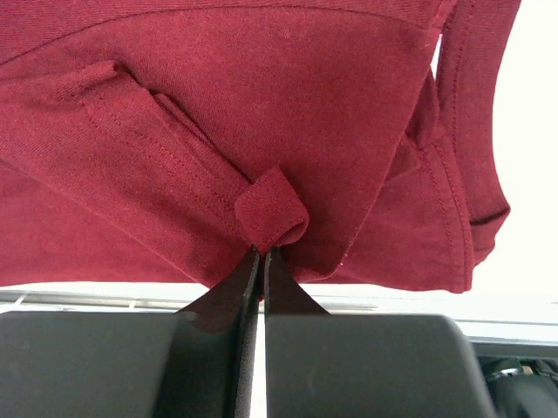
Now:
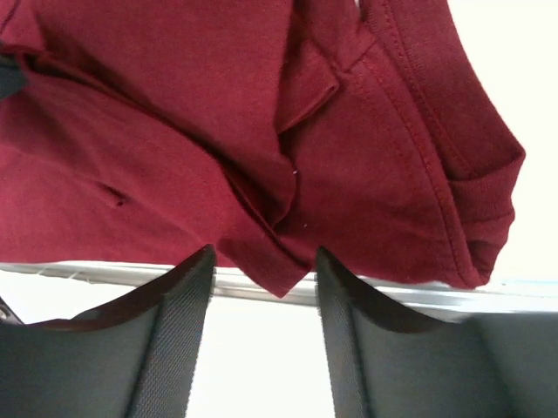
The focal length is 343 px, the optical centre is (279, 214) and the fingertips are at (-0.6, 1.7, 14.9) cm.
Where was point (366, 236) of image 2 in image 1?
[394, 257]
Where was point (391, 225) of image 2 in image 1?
[417, 254]
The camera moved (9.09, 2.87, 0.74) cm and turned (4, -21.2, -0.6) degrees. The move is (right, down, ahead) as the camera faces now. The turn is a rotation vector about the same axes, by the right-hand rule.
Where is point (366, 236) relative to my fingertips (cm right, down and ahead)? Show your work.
Same point in image 1: (394, 257)
Lens distortion: small
Without the rotation = (394, 257) rotated by (-4, 21.2, 0.6) degrees = (566, 297)
Disparity in x = 566 - 366 = 200 px
Pixels from centre = 566 - 279 = 287 px
Depth = (focal length × move right - pixels from centre × move ahead) / disparity = (343 × 9.09 - 287 × 0.74) / 200 = (3117.87 - 212.38) / 200 = 2905.49 / 200 = 14.5 cm
Right of the camera = (x - centre x) × depth / focal length = (366 - 279) × 14.5 / 343 = 3.7 cm
Down from the camera = (y - centre y) × depth / focal length = (236 - 214) × 14.5 / 343 = 0.9 cm
Offset = (right, down, depth) - fingertips = (3.7, 0.9, 14.5) - (-0.6, 1.7, 14.9) = (4.3, -0.8, -0.4) cm
Between the fingers? maybe
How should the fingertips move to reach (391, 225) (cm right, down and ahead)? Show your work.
Same point in image 1: (417, 254)
Lens distortion: small
Without the rotation = (417, 254) rotated by (-4, 21.2, 0.6) degrees = (603, 296)
Disparity in x = 603 - 391 = 212 px
Pixels from centre = 603 - 279 = 324 px
Depth = (focal length × move right - pixels from centre × move ahead) / disparity = (343 × 9.09 - 324 × 0.74) / 212 = (3117.87 - 239.76) / 212 = 2878.11 / 212 = 13.6 cm
Right of the camera = (x - centre x) × depth / focal length = (391 - 279) × 13.6 / 343 = 4.4 cm
Down from the camera = (y - centre y) × depth / focal length = (225 - 214) × 13.6 / 343 = 0.4 cm
Offset = (right, down, depth) - fingertips = (4.4, 0.4, 13.6) - (-0.6, 1.7, 14.9) = (5.0, -1.3, -1.3) cm
Between the fingers? no
